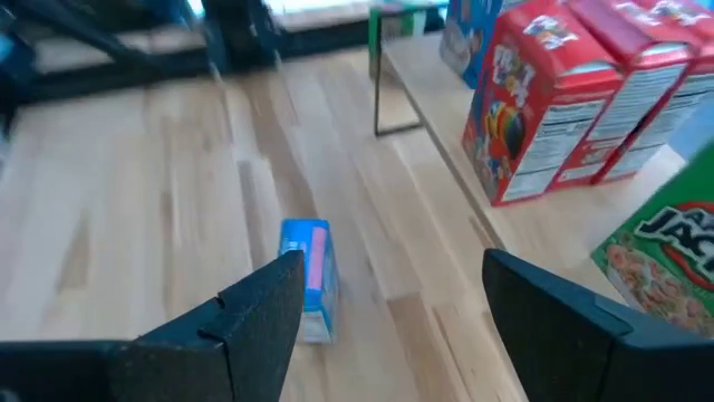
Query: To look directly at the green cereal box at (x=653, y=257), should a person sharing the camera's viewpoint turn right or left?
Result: right
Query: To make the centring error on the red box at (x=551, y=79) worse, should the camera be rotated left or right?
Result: left
